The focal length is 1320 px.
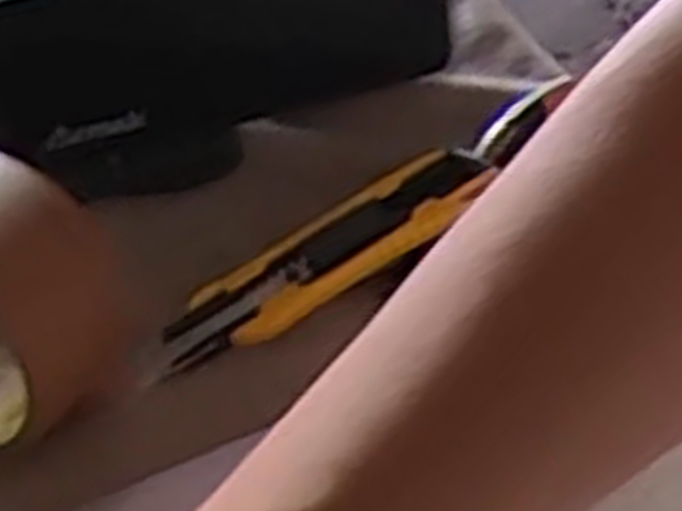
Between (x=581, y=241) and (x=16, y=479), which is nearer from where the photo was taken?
(x=581, y=241)

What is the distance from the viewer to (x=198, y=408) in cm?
47.3

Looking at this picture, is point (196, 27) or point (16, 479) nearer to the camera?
point (16, 479)

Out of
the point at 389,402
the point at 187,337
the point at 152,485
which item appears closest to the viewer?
the point at 389,402

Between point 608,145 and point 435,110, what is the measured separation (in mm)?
330

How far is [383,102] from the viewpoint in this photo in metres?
0.595

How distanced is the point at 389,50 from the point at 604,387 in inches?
12.74

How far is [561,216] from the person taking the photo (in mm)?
277

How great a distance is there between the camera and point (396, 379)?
266 mm

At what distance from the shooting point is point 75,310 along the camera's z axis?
41.6cm

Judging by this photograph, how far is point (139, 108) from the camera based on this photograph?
1.791 feet

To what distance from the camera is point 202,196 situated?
1.846 feet

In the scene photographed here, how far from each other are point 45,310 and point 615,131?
19.9 cm

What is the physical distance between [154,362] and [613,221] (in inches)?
9.58

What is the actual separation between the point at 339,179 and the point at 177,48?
96 mm

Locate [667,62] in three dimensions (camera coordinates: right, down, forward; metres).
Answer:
(0.072, -0.043, 0.291)

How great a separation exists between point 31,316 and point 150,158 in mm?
163

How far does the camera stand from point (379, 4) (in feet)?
1.840

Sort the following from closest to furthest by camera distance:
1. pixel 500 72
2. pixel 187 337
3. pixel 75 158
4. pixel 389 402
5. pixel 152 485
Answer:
pixel 389 402
pixel 152 485
pixel 187 337
pixel 75 158
pixel 500 72

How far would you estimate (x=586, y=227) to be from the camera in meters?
0.275

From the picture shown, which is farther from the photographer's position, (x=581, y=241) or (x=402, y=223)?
(x=402, y=223)

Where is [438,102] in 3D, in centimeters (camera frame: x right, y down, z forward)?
(4.5, -7.0, 60.9)

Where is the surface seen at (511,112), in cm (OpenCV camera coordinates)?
(7.4, -6.2, 56.9)
